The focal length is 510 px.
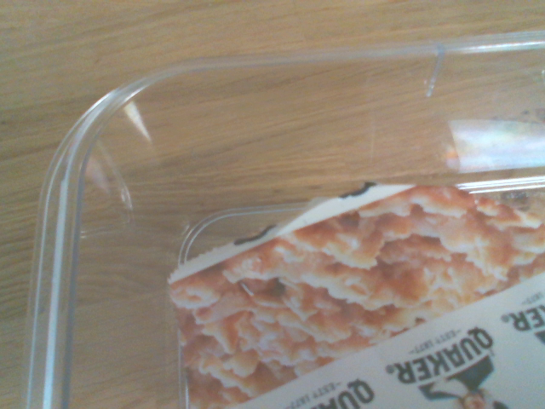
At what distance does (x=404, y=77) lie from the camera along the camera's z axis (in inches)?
12.06

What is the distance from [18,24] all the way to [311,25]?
160 mm

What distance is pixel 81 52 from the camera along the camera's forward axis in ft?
0.915

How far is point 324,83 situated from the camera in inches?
11.72

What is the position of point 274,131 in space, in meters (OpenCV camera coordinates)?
(0.001, -0.040, 0.301)

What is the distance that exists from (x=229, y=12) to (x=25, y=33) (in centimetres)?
11.0

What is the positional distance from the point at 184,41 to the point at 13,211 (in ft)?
0.414

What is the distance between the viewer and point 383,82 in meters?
0.305

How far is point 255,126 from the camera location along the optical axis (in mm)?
298

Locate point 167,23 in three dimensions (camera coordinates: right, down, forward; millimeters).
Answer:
(-59, -98, 288)

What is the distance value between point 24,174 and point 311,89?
0.523ft

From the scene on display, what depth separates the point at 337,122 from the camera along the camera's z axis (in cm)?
30.7

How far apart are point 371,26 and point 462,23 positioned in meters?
0.058

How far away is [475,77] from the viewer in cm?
31.4

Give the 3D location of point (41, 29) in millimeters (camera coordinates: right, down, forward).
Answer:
(-124, -91, 279)

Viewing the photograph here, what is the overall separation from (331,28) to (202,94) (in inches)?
3.38

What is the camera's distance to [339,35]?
303 millimetres

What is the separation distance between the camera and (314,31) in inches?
11.85
